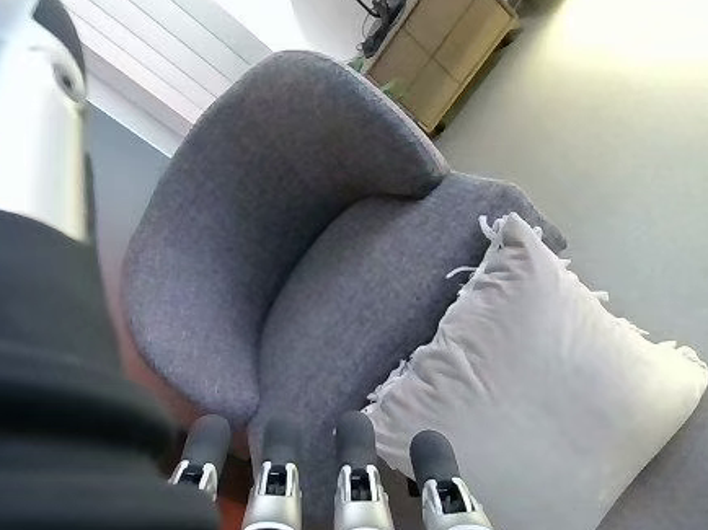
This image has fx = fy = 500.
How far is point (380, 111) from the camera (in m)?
0.881
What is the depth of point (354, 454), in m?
0.132
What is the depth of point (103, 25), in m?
1.928
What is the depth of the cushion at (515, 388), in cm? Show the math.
Real size ≈ 32.8 cm
Edges: (438, 328), (632, 478)
Size in pixels = √((632 - 438)² + (478 - 328)²) = 245 px
Distance from the camera = focal length · real size / size in pixels = 500 · 32.8 / 245 = 66.9 cm
